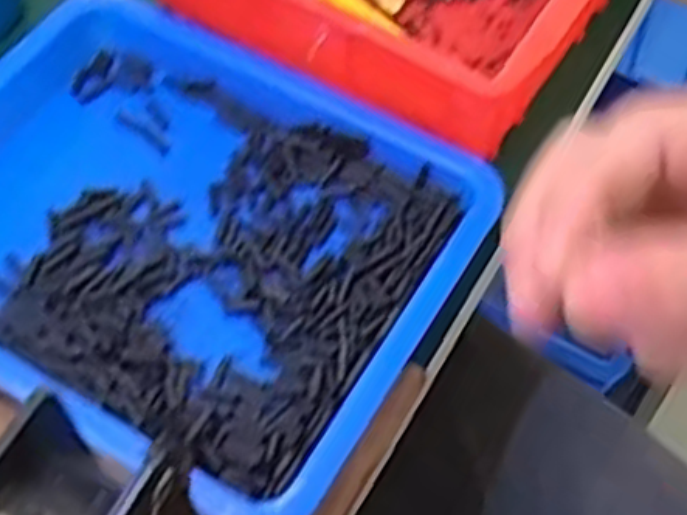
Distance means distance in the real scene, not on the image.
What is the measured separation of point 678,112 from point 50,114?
0.298m

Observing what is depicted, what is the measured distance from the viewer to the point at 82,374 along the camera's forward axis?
0.379 m

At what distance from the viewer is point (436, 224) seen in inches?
16.40

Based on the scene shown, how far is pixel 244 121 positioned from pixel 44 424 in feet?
0.710

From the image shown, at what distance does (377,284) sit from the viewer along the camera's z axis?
40.2 cm

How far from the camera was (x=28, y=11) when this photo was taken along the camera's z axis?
496 mm

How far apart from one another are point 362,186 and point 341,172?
0.011 metres

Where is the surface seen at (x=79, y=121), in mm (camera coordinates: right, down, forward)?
(-116, -60, 458)

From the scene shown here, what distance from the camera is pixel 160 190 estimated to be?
17.10 inches

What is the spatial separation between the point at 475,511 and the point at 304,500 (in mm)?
181

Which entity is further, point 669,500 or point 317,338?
point 669,500

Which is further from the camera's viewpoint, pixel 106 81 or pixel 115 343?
pixel 106 81

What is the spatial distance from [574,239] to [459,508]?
0.302 meters

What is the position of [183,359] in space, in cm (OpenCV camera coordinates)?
(-5.9, 3.8, 38.9)

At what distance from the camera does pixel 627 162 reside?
23.7cm

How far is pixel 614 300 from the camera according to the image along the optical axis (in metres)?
0.225

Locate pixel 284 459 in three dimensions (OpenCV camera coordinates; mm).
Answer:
(-20, 69, 361)

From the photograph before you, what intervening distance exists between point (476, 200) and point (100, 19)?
0.187 metres

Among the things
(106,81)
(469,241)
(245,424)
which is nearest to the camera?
(245,424)

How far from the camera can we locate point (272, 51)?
1.473ft

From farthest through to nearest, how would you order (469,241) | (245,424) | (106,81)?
(106,81) > (469,241) > (245,424)

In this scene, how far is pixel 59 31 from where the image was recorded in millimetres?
452

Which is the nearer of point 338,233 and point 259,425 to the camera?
point 259,425
